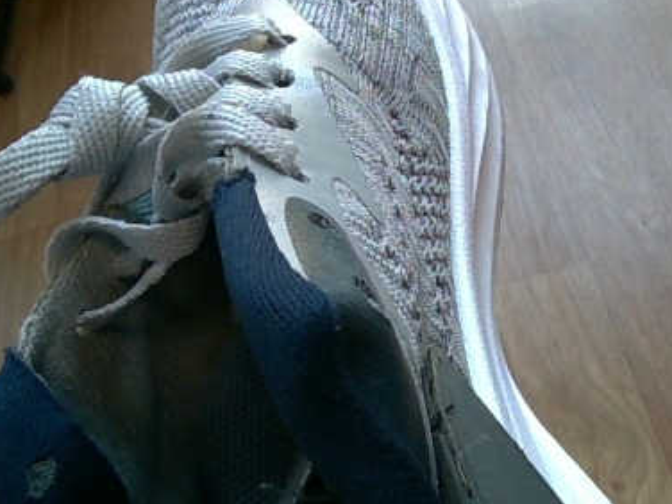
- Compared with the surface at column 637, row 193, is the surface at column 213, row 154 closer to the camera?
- Yep.
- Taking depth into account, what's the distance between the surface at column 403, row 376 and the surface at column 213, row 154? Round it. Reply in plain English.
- roughly 4 cm
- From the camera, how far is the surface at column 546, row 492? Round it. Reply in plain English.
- Roughly 7 cm from the viewpoint.
